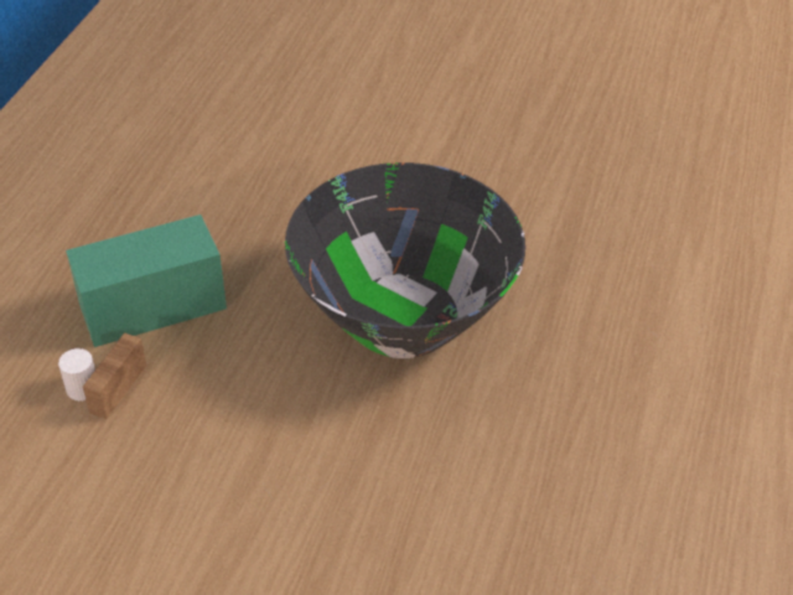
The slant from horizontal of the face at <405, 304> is 0°.
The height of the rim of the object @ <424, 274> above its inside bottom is 7.5 cm.
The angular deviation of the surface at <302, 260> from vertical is 27°.
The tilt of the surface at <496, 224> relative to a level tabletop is 64°.
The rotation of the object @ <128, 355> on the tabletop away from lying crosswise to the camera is 67°.
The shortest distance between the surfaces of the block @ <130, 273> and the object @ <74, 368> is 2.6 cm.
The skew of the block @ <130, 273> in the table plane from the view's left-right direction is 24°.
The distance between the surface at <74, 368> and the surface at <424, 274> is 26.5 cm.
